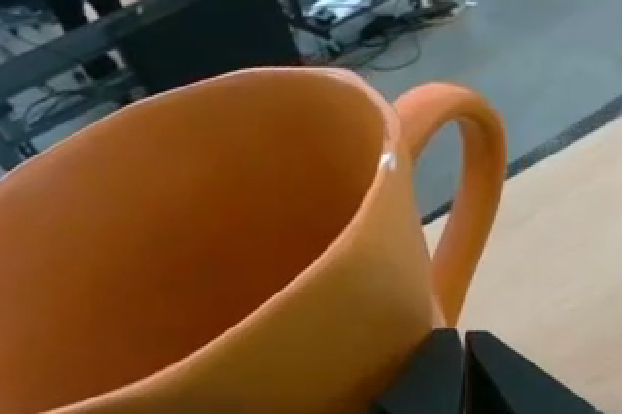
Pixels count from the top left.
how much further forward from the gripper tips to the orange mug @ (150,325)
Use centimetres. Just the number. 3.2
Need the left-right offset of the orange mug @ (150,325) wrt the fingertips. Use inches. 2.7 to the left
